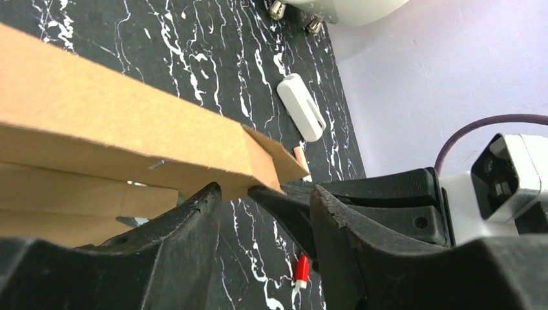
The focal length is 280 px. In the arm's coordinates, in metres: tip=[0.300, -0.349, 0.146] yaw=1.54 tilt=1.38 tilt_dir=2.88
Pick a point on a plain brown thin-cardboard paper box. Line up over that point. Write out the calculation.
Plain brown thin-cardboard paper box: at (59, 87)
Where the gripper would land: (145, 217)
Gap right in the picture ≈ -0.097 m
Gap up in the picture ≈ 0.009 m
Picture right, in the arm's axes = (cos(yaw), sin(yaw)) = (cos(1.54), sin(1.54)) = (0.031, 1.000)
Picture up, in the arm's axes = (-sin(yaw), cos(yaw)) = (-1.000, 0.031)
Move = gap right × picture right + gap up × picture up = -0.097 × (0.031, 1.000) + 0.009 × (-1.000, 0.031) = (-0.012, -0.097) m
Goal = tip + move = (0.300, -0.349) + (-0.012, -0.097) = (0.288, -0.446) m
Length of the move = √((-0.012)² + (-0.097)²) = 0.098 m
Lined up before the move (within 0.02 m)? 0.098 ≥ 0.02, so no
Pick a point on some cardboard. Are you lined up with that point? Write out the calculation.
Cardboard: at (61, 206)
Where the gripper would land: (145, 217)
Gap right in the picture ≈ -0.057 m
Gap up in the picture ≈ -0.001 m
Picture right, in the arm's axes = (cos(yaw), sin(yaw)) = (cos(1.54), sin(1.54)) = (0.031, 1.000)
Picture up, in the arm's axes = (-sin(yaw), cos(yaw)) = (-1.000, 0.031)
Move = gap right × picture right + gap up × picture up = -0.057 × (0.031, 1.000) + (-0.001) × (-1.000, 0.031) = (-0.001, -0.057) m
Goal = tip + move = (0.300, -0.349) + (-0.001, -0.057) = (0.299, -0.406) m
Length of the move = √((-0.001)² + (-0.057)²) = 0.057 m
Lined up (within 0.02 m)? 0.057 ≥ 0.02, so no
